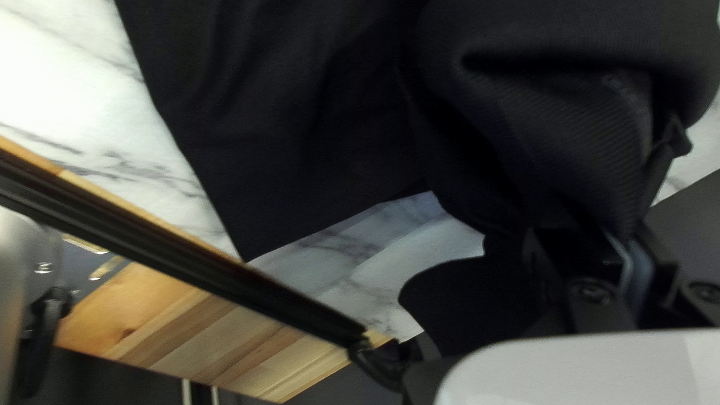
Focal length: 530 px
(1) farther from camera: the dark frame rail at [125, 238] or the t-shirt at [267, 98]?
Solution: It would be the dark frame rail.
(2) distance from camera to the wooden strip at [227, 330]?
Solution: 18.3 inches or so.
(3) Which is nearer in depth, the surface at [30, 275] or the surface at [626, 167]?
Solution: The surface at [626, 167] sits closer.
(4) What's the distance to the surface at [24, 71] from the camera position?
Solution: Looks like 9.8 inches.
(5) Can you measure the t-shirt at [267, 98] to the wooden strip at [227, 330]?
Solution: Best guess: 10.1 inches.
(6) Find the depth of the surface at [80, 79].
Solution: It's about 10.2 inches away.
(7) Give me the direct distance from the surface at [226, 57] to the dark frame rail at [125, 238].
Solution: That's roughly 5.6 inches.
